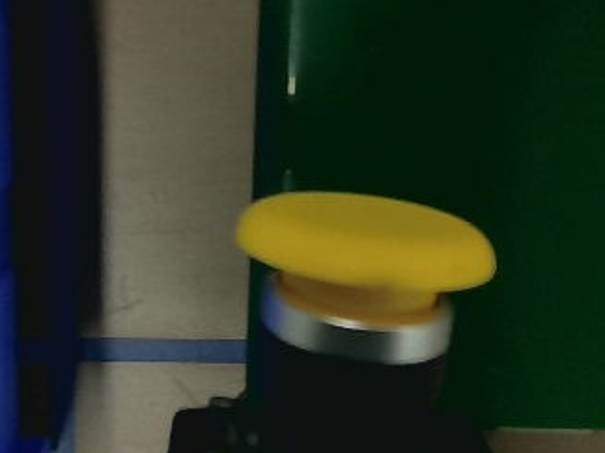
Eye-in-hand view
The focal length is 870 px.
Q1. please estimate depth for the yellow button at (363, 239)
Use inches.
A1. 5.8 inches

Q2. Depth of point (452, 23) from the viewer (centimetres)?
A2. 24.7 centimetres

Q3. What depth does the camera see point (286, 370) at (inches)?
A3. 5.7 inches

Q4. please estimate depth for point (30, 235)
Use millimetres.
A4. 333 millimetres

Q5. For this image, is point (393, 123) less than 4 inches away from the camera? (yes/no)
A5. no

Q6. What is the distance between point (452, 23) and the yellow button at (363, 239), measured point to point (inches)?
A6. 4.8 inches

